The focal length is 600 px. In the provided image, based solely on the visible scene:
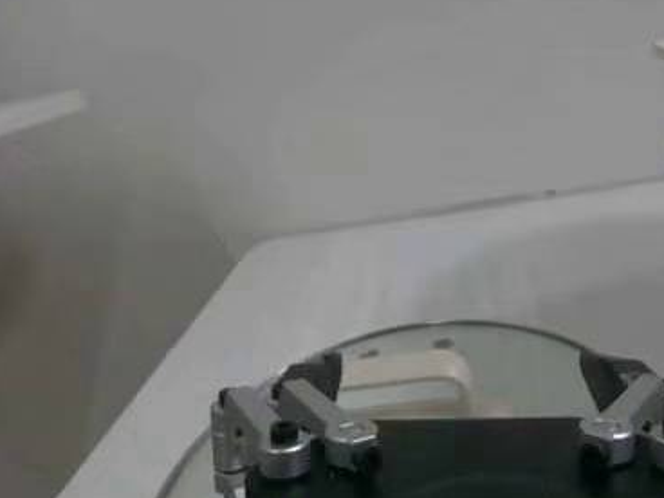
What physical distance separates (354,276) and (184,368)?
17.3 centimetres

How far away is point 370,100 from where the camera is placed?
2.113 ft

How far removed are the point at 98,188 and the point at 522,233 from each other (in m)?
0.503

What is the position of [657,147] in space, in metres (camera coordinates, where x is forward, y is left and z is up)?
(0.596, -0.353, 0.110)

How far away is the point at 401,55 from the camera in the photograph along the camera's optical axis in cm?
61.6

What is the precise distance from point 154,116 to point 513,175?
1.348 ft

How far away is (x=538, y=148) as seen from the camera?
24.64 inches

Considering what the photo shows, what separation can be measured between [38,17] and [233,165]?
9.95 inches

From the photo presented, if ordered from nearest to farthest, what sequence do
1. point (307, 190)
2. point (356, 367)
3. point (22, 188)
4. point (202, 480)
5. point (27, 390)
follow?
point (356, 367) → point (202, 480) → point (307, 190) → point (22, 188) → point (27, 390)

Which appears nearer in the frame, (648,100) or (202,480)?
(202,480)

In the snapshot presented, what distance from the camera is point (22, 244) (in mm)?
815

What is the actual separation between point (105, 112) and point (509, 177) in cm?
46.4

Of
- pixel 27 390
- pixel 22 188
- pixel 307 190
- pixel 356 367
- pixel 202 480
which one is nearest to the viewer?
pixel 356 367

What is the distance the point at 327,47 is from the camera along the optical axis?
0.630 m

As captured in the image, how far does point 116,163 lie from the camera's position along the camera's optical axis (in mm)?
739

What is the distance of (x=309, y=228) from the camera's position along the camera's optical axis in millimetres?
726

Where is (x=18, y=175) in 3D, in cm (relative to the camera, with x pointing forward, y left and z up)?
(77.3, 36.9, 8.8)

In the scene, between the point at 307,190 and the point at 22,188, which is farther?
the point at 22,188

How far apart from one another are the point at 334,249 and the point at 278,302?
0.357 feet

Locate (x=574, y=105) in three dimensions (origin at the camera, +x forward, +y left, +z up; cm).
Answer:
(59.8, -25.8, 15.3)

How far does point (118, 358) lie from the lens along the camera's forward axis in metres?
0.867

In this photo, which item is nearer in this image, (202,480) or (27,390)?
(202,480)

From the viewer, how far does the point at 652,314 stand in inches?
15.45
